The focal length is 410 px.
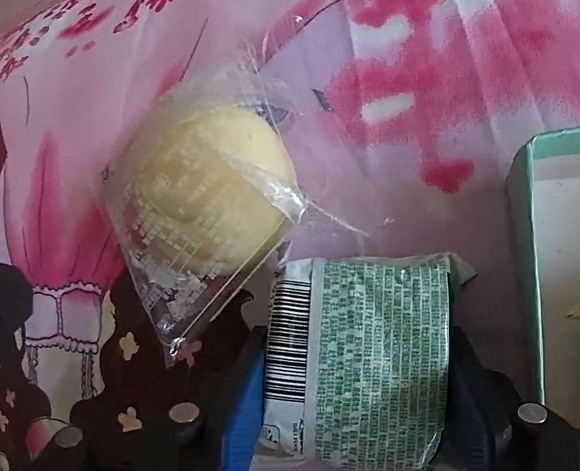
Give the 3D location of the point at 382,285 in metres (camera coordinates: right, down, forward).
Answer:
(0.024, 0.013, 0.105)

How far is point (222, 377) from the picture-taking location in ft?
0.309

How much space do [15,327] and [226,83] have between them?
9.6cm

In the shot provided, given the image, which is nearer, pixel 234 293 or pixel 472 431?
pixel 472 431

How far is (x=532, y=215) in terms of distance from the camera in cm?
8.6

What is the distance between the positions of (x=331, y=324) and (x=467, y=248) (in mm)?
52

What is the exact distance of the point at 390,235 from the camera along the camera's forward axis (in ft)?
0.425

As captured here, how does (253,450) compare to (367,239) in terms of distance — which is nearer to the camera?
(253,450)

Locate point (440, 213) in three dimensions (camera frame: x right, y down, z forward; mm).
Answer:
(49, -7, 126)

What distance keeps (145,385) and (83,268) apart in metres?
0.059

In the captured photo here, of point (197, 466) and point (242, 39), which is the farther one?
point (242, 39)

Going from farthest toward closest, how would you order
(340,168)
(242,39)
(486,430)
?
(242,39) > (340,168) > (486,430)

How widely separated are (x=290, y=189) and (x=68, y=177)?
0.127m

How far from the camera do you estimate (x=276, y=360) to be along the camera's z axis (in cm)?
10.5

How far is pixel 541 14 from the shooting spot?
0.127 meters

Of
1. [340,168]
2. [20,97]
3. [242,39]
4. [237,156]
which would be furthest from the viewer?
[20,97]

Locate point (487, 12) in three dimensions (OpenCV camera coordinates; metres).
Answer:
(0.079, -0.094, 0.135)

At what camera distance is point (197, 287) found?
4.89 inches

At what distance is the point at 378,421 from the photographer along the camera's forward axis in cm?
9.5

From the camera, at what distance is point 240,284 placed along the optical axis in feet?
0.412

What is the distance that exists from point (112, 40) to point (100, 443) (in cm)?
21.1

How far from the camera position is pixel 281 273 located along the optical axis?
0.370ft

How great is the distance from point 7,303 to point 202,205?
66 millimetres
